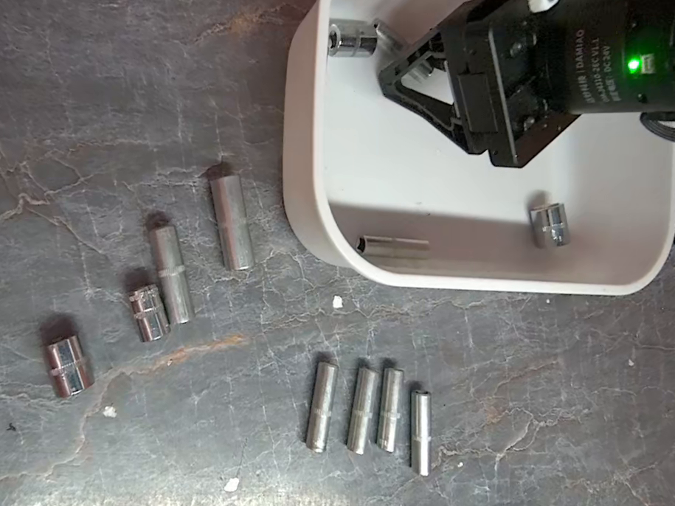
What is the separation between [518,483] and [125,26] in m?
0.373

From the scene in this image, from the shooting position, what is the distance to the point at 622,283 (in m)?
0.333

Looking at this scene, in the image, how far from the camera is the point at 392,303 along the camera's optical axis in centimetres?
32.7

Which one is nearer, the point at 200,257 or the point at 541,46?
the point at 541,46

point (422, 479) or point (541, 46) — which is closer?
point (541, 46)

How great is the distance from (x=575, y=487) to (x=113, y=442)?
0.336 m

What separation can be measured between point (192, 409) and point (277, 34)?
20.6 centimetres

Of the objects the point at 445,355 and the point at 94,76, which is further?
the point at 445,355

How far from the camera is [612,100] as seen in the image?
9.11 inches

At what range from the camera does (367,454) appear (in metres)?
0.315

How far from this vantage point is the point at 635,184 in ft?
1.207

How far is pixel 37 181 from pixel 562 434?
15.18 inches

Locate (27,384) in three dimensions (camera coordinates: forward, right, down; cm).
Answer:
(21.6, -15.1, 6.1)

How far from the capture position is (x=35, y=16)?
0.223 m

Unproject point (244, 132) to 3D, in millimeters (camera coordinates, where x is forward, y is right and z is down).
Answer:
(279, -54, -64)

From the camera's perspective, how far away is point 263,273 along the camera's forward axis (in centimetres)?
28.3

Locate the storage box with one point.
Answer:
(302, 129)

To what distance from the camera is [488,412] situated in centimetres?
36.5
